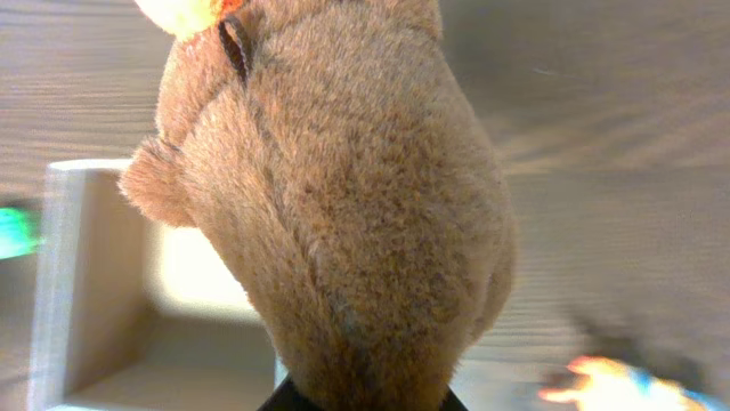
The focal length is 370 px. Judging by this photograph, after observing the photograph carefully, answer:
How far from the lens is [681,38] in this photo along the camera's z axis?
1.026 feet

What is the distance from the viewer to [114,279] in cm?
31.0

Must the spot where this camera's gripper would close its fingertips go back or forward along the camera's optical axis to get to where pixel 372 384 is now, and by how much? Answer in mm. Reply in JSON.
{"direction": "back", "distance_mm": 36}

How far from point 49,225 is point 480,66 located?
47.5cm

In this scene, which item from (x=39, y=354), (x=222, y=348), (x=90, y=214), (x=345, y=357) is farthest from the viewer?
(x=39, y=354)

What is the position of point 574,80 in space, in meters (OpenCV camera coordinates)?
(0.188, -0.109, 0.324)

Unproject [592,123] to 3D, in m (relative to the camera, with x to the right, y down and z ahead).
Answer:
(0.201, -0.070, 0.320)

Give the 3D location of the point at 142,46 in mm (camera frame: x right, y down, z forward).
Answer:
(-235, -168, 392)

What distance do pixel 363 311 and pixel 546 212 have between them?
0.301 meters

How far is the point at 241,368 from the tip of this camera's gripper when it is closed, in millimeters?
306

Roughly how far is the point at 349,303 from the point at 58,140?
477 mm

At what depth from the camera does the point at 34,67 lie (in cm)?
41.1

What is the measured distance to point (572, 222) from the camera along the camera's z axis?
1.043 ft

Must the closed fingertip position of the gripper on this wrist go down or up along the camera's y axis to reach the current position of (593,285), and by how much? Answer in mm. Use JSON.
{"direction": "down", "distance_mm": 35}

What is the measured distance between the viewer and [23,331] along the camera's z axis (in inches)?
15.49

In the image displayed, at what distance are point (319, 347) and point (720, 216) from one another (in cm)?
38.2

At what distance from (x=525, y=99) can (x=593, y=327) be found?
204 millimetres

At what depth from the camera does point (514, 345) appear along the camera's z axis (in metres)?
0.319

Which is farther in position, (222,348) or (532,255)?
(222,348)

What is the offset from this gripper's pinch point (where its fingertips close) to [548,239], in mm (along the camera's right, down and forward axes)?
(162, -4, 225)

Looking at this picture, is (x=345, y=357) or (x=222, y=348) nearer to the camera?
(x=345, y=357)

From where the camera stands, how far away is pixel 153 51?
38.9 centimetres

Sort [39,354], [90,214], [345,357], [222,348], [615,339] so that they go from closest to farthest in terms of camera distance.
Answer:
[345,357]
[90,214]
[615,339]
[222,348]
[39,354]

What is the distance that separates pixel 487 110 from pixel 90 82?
41.7 cm

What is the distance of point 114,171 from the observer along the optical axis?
29.0cm

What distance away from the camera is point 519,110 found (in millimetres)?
330
